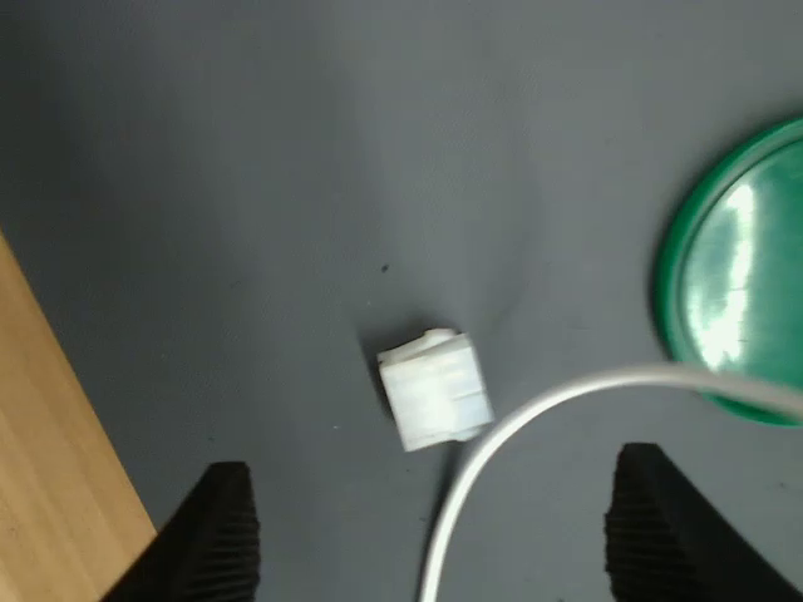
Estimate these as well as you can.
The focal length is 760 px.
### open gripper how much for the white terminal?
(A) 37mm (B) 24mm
(B)

